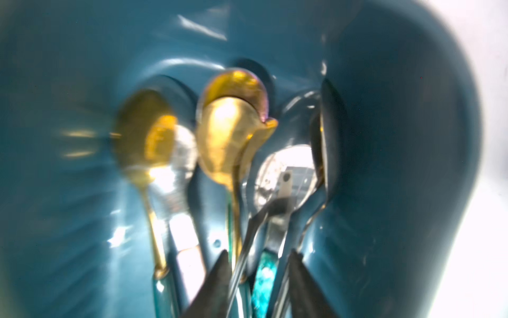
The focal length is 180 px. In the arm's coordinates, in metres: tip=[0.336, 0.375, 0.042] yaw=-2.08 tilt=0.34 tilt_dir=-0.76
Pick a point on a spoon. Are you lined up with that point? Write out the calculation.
Spoon: at (287, 172)
Where the gripper would land: (253, 250)
Offset right in the image ≈ 0.018 m
Offset up in the image ≈ 0.043 m
Image right, in the arm's axes = (cos(yaw), sin(yaw)) = (cos(-2.08), sin(-2.08)) = (-0.487, -0.873)
Image up, in the arm's axes = (-sin(yaw), cos(yaw)) = (0.873, -0.487)
Move = offset right * image right + offset up * image up = 0.018 * (-0.487, -0.873) + 0.043 * (0.873, -0.487) = (0.029, -0.037) m
Goal = tip + move = (0.336, 0.375) + (0.029, -0.037) = (0.365, 0.338) m
Distance to move = sqrt(0.029^2 + (-0.037)^2) = 0.047 m
Lined up (within 0.02 m)? 0.047 >= 0.02, so no
